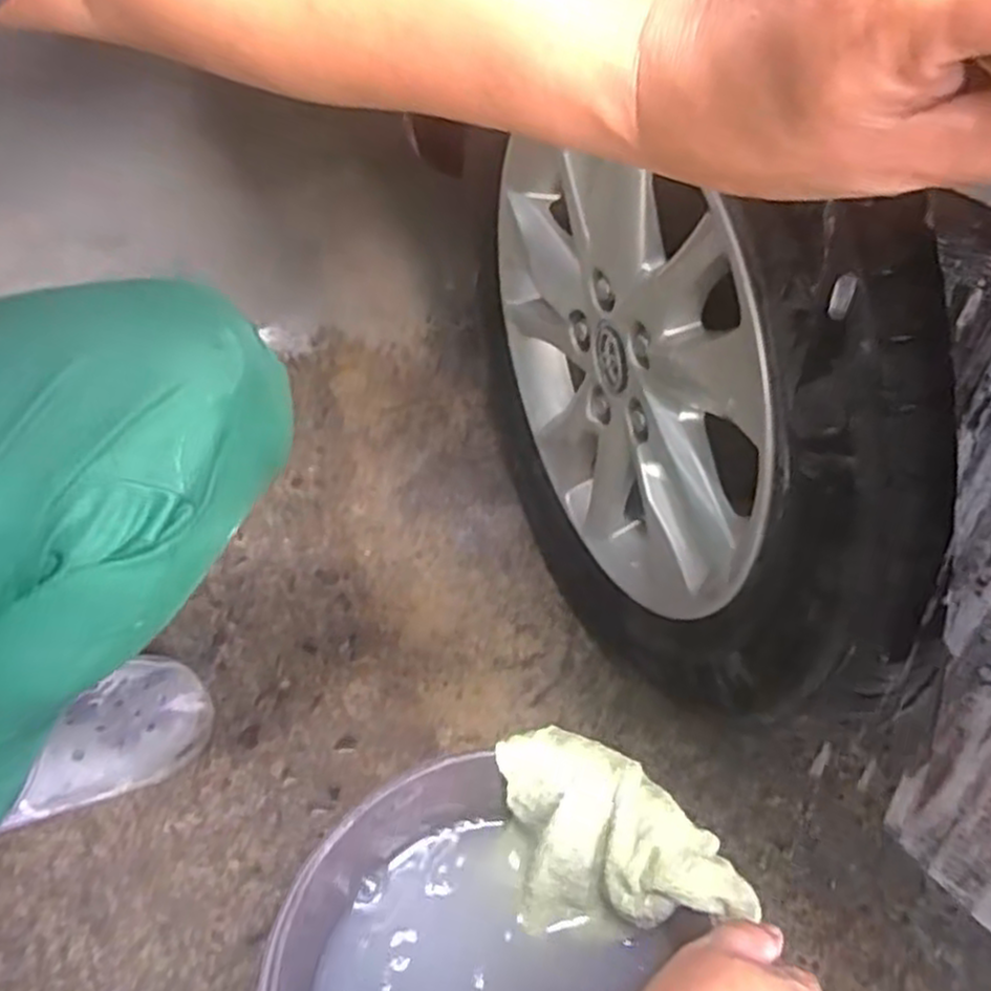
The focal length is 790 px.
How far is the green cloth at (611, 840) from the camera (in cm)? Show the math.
Opposite edges: (520, 910), (762, 910)
Real size ~ 13.8 cm
Size in pixels = 762 - 520 = 242 px
Distance from the camera = focal length * real size / size in pixels = 790 * 13.8 / 242 = 45.0 cm
